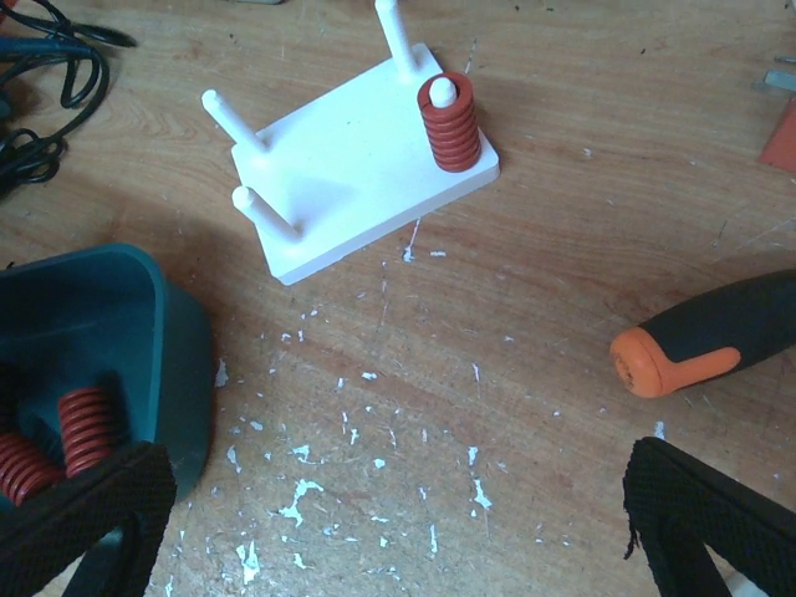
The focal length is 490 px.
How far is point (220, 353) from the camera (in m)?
0.318
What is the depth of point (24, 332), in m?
0.362
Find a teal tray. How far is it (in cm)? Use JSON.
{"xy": [95, 316], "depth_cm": 34.8}
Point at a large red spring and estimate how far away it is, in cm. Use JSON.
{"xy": [452, 127], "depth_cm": 26.0}
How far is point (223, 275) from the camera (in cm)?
33.8
